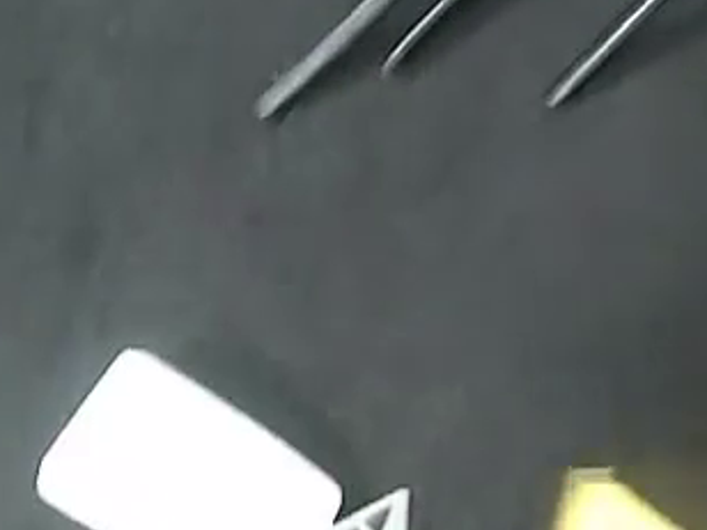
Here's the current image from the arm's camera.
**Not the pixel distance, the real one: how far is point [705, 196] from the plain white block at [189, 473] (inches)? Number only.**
4.6

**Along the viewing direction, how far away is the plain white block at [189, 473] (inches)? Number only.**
7.9

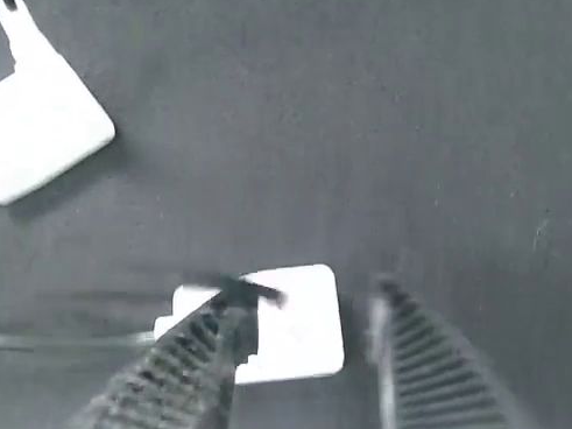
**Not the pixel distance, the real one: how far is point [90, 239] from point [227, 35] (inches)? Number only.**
3.7

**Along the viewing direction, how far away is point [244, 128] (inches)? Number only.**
7.8

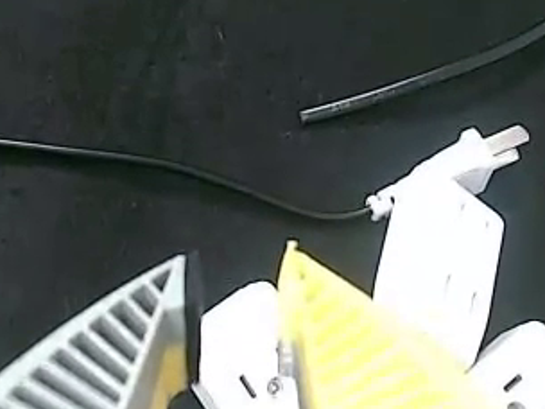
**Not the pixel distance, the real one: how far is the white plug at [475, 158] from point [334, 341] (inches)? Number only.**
5.6

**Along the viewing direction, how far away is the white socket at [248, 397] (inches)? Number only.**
7.9

